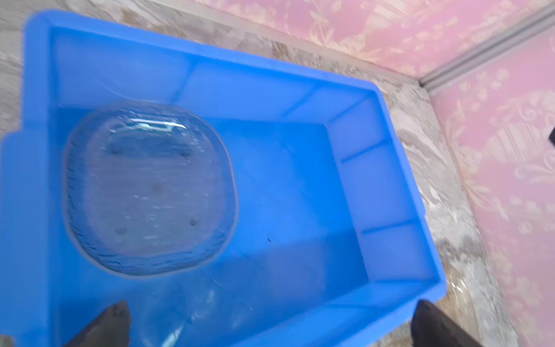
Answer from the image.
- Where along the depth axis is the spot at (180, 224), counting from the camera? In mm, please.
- 268 mm.
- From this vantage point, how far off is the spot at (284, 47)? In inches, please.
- 18 in.
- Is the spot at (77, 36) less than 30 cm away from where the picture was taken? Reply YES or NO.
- YES.
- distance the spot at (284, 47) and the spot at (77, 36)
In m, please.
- 0.32 m.
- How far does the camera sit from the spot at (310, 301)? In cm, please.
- 33 cm.
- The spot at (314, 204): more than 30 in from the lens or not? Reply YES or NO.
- NO.
